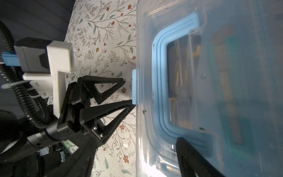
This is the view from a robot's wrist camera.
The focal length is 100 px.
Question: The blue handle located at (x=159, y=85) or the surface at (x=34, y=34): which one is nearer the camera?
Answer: the blue handle located at (x=159, y=85)

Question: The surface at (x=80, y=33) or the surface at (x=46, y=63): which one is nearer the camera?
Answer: the surface at (x=46, y=63)

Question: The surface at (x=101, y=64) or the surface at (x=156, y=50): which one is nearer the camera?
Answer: the surface at (x=156, y=50)

